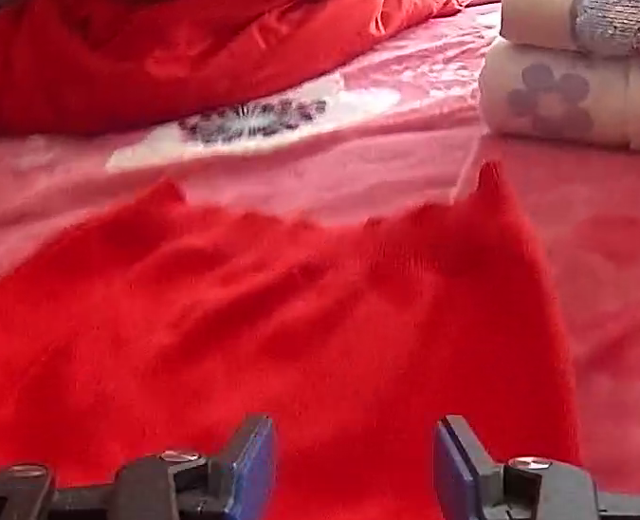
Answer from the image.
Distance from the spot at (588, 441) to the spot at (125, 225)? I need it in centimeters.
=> 26.0 cm
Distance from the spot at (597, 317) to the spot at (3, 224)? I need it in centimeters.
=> 37.2 cm
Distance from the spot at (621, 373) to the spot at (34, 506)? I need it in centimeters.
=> 22.3 cm
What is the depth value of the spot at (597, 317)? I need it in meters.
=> 0.275 m
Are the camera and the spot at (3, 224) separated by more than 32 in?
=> No
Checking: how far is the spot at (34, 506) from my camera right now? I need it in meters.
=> 0.081 m
